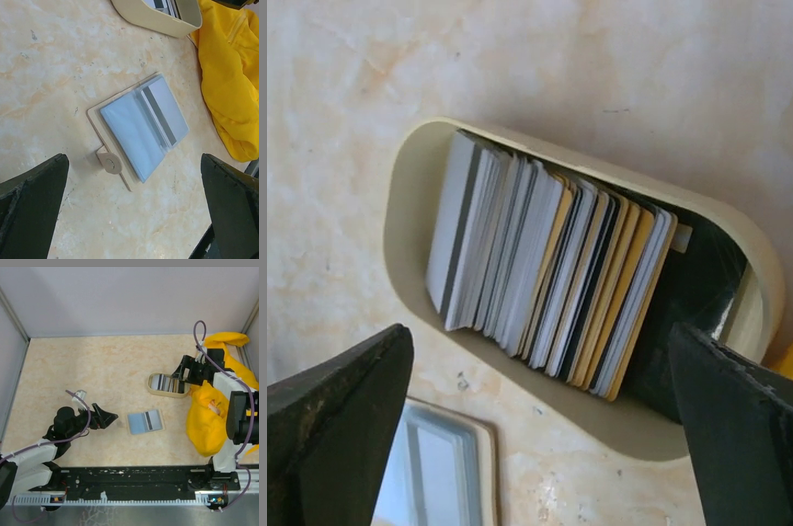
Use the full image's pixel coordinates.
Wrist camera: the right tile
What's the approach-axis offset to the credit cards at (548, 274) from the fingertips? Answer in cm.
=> 5 centimeters.
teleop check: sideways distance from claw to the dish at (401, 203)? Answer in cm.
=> 7 centimeters left.
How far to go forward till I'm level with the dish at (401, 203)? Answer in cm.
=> 10 centimeters.
